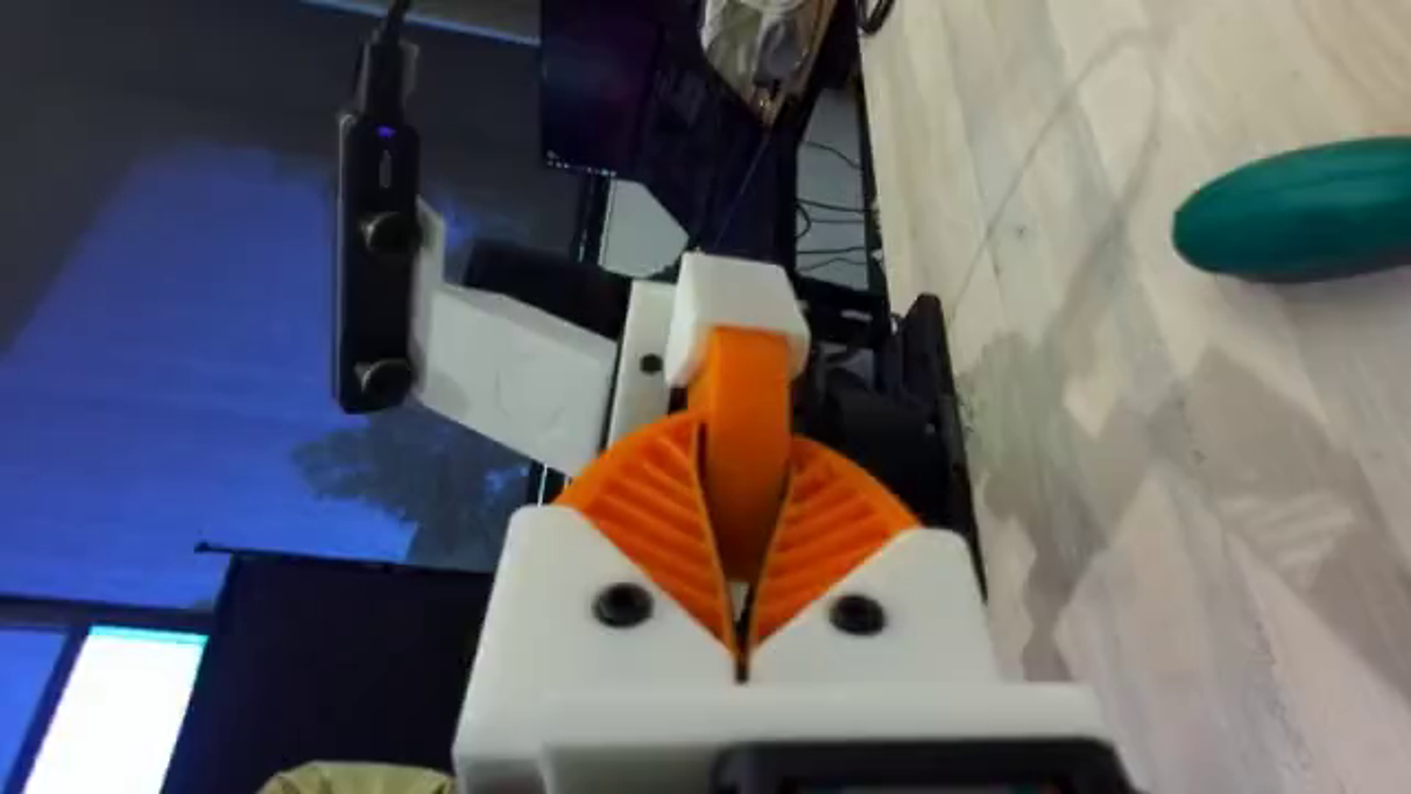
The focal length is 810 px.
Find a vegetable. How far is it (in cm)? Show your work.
Location: (1301, 208)
Edge pixels: (1286, 152), (1302, 281)
Size in the image = √((1302 - 1286)² + (281 - 152)²) = 130 px
Physical size ≈ 3.6 cm
Distance from the camera = focal length × physical size / size in the image = 810 × 3.6 / 130 = 22.4 cm
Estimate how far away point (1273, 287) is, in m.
0.251
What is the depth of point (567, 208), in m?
2.783
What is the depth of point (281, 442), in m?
2.278
